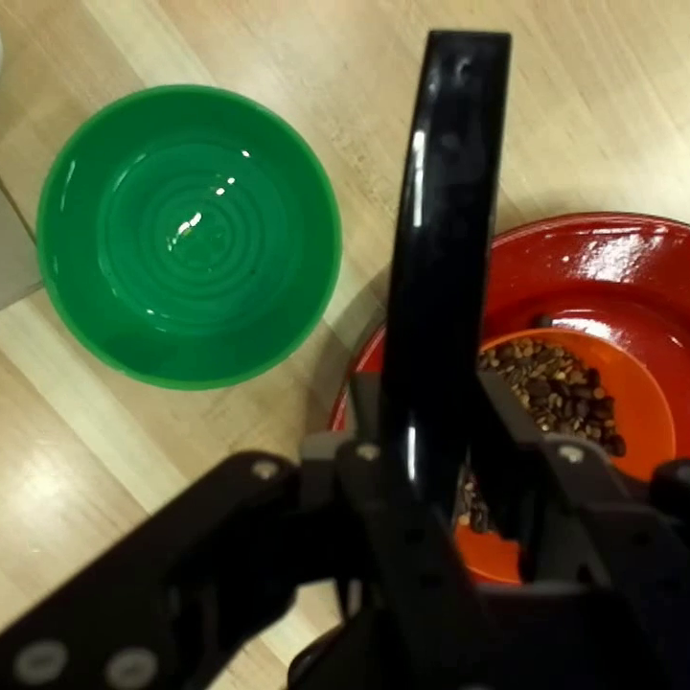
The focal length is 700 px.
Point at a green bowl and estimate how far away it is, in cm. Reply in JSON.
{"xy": [191, 238], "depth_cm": 31.7}
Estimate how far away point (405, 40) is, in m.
0.32
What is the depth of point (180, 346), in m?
0.32
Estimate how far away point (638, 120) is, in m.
0.33
